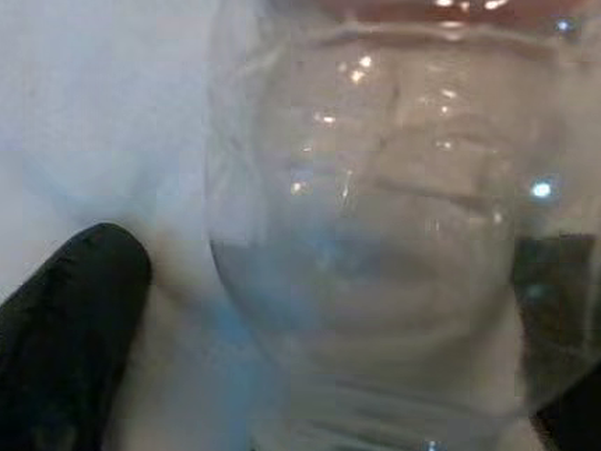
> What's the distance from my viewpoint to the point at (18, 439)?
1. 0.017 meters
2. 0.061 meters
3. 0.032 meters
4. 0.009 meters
2. 0.061 meters
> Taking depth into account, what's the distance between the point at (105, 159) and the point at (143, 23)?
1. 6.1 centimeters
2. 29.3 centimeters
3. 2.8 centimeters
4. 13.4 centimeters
3. 2.8 centimeters
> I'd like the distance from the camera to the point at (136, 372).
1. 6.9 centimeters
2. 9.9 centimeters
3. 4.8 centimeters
2. 9.9 centimeters
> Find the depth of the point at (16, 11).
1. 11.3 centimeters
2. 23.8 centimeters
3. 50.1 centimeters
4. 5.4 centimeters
1. 11.3 centimeters
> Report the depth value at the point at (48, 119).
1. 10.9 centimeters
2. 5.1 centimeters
1. 10.9 centimeters
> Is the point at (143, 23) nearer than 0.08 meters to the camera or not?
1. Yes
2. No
2. No
